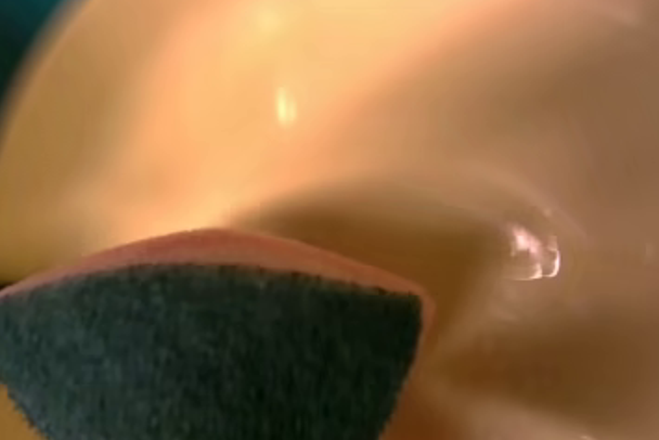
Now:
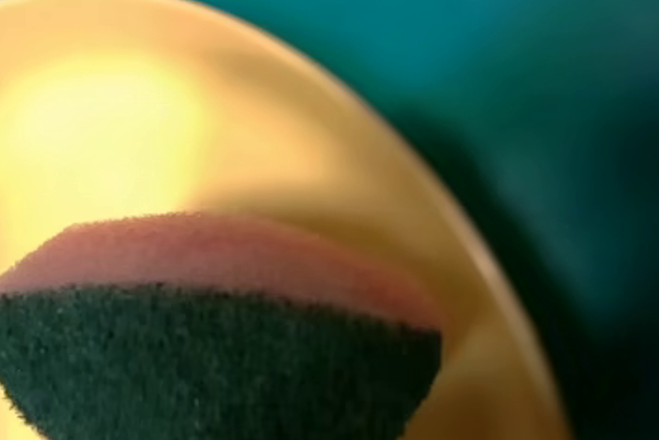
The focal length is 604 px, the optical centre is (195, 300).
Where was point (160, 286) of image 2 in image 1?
moved
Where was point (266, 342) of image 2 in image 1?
moved
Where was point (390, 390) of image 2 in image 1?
on the gripper
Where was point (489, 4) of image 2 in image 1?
out of view
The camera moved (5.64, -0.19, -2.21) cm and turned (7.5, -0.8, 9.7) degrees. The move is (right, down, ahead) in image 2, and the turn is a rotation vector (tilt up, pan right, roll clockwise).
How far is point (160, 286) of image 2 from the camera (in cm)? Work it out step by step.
Same point in image 1: it moved, so can't triangulate
Depth ≈ 6.8 cm
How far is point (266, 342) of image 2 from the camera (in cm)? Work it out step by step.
Same point in image 1: it moved, so can't triangulate
Depth ≈ 6.7 cm
